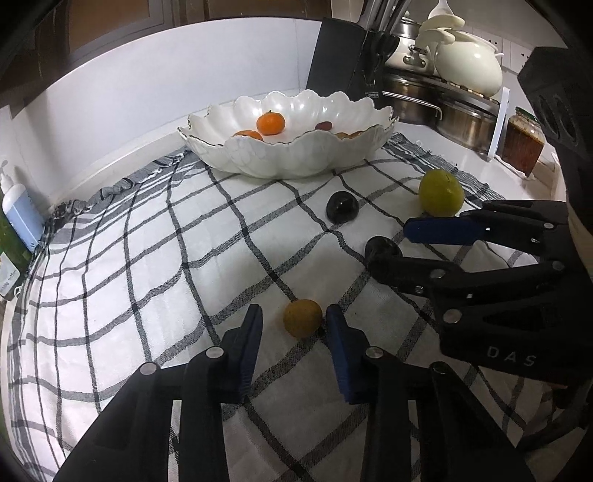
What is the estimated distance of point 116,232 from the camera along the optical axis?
0.691 ft

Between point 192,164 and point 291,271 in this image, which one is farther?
point 192,164

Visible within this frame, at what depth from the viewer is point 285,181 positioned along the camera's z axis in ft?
0.800

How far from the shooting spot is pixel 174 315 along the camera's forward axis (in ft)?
0.460

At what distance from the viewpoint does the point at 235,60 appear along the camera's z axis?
30.8 centimetres

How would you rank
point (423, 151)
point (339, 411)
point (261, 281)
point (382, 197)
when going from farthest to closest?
point (423, 151), point (382, 197), point (261, 281), point (339, 411)

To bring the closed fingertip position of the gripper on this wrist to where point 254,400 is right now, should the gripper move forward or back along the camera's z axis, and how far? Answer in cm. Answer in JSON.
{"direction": "back", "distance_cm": 2.7}

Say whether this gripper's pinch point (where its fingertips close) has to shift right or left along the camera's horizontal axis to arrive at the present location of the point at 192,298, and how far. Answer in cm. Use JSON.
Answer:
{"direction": "left", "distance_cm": 7.2}

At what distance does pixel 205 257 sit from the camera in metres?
0.174

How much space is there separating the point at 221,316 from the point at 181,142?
348 millimetres

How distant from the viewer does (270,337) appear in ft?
0.423

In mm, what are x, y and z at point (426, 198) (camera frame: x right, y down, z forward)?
(122, -49, 179)

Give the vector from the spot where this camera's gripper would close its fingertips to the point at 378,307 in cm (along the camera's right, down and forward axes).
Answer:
(5.5, 0.1, 0.6)

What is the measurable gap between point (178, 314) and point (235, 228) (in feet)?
0.294

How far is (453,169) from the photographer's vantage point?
0.261 meters

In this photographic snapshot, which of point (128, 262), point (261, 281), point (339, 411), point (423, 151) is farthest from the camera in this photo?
point (423, 151)

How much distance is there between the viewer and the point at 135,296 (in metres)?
0.151

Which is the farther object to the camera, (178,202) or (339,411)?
(178,202)

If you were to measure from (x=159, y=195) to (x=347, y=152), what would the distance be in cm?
23.2

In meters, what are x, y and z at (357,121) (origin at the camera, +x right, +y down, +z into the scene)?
(0.099, -0.204, 0.303)

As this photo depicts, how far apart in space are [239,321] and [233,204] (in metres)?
0.127

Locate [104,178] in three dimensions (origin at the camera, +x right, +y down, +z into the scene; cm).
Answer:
(-32.8, -12.8, 27.8)

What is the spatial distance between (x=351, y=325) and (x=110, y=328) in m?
0.182

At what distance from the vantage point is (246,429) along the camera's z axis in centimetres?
9.2

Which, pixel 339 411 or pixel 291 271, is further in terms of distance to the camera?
pixel 291 271

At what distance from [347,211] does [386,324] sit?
3.82 inches

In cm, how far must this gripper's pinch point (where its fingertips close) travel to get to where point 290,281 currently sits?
2.9
